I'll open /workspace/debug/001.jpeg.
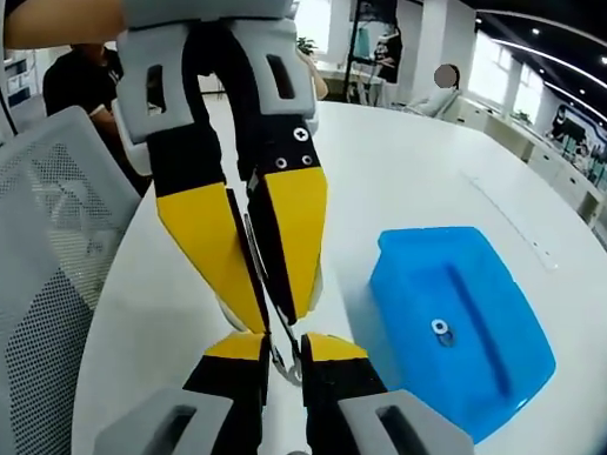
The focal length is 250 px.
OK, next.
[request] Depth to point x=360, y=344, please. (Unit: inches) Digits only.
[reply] 6.7
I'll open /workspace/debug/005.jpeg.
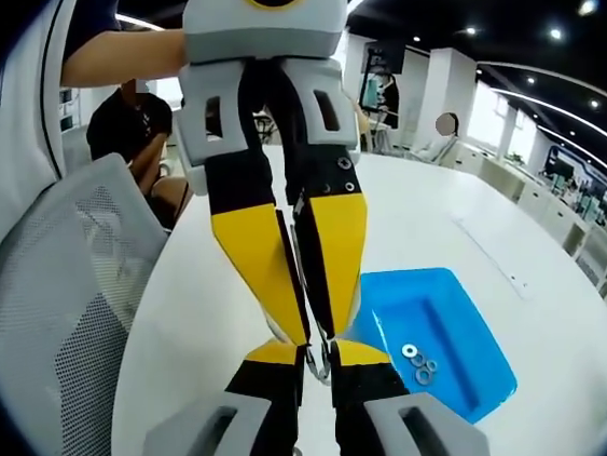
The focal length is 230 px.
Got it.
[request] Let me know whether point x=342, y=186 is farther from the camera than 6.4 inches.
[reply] No
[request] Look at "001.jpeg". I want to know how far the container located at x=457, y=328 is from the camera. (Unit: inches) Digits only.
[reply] 7.0
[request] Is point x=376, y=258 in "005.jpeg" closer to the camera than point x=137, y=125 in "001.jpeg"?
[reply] No
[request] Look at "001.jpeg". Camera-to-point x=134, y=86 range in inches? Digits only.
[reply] 2.5
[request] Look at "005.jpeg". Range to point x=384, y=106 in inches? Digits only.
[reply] 66.7
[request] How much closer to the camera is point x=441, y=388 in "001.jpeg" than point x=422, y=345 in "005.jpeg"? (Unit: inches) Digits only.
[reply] 3.5
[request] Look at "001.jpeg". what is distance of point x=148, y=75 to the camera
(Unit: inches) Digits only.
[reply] 2.6
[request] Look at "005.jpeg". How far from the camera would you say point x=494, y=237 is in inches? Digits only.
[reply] 16.2
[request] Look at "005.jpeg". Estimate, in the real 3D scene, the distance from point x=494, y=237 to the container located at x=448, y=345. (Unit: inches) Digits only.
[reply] 15.4
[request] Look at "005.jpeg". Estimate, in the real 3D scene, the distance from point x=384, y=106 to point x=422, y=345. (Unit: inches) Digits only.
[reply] 78.5
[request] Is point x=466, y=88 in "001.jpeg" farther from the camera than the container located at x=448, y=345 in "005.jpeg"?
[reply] Yes
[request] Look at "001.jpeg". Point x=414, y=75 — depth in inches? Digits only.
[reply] 137.1
